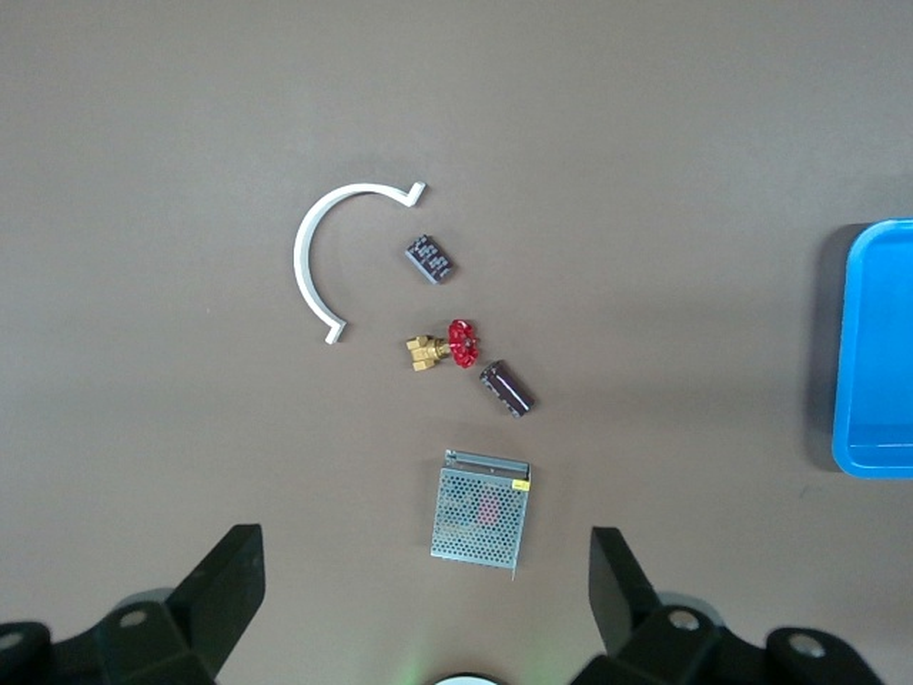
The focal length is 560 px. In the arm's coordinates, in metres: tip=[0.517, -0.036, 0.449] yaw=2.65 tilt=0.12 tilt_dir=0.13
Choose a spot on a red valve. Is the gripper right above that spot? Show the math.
Red valve: pixel (464, 346)
Going straight down, the gripper lands at: (492, 339)
Error right in the picture ≈ -0.028 m
Error up in the picture ≈ -0.001 m
Picture right, in the arm's axes = (cos(yaw), sin(yaw)) = (cos(2.65), sin(2.65)) = (-0.882, 0.472)
Picture up, in the arm's axes = (-sin(yaw), cos(yaw)) = (-0.472, -0.882)
Move = error right × picture right + error up × picture up = -0.028 × (-0.882, 0.472) + (-0.001) × (-0.472, -0.882) = (0.025, -0.012) m
Goal = tip + move = (0.517, -0.036) + (0.025, -0.012) = (0.542, -0.048) m
Distance to move = √(0.025² + (-0.012)²) = 0.028 m
Lined up (within 0.02 m)? 0.028 ≥ 0.02, so no
